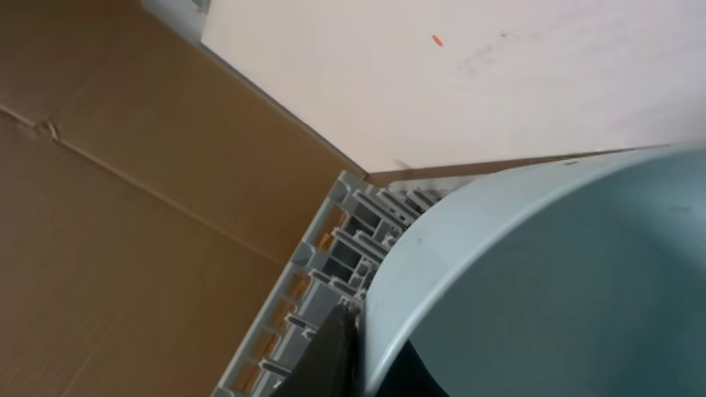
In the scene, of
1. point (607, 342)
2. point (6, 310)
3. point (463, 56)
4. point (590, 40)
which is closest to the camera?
point (607, 342)

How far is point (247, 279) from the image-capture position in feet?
1.850

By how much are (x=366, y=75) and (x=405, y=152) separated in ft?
0.473

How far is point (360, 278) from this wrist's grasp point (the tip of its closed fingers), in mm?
365

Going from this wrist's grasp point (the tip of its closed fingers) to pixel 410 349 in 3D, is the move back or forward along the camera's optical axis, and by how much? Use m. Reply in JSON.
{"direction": "back", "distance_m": 0.027}

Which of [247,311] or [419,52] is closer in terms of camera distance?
[419,52]

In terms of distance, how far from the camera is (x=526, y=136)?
33.9cm

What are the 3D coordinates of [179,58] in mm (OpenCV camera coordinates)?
(-251, -199, 505)

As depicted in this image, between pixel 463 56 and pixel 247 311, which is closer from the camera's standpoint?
pixel 463 56

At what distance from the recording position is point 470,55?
0.956 feet

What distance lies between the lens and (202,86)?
0.521 m

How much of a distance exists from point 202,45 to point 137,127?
0.491 ft

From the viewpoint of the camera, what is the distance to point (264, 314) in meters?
0.417

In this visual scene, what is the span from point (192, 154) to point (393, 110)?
300 mm

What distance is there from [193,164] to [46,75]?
0.196 metres

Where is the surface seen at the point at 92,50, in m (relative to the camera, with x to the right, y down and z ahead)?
(-0.341, -0.192, 0.457)

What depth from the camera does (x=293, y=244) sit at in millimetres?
596

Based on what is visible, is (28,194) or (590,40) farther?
(28,194)

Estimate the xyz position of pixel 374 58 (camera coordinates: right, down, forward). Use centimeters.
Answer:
(1.9, -14.0, 35.9)

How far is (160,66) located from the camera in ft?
1.621

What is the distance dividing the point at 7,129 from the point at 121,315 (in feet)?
0.881

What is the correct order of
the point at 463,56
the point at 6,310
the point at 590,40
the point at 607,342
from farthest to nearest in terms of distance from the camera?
the point at 6,310 → the point at 463,56 → the point at 590,40 → the point at 607,342

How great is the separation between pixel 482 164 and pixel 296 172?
30.1 cm

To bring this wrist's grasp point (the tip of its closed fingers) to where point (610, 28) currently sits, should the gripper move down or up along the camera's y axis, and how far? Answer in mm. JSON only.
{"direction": "up", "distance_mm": 137}

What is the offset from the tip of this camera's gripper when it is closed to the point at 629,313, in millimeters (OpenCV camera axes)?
(87, 2, 16)

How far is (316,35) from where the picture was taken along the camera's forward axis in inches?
14.74

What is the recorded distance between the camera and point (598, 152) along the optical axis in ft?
1.015
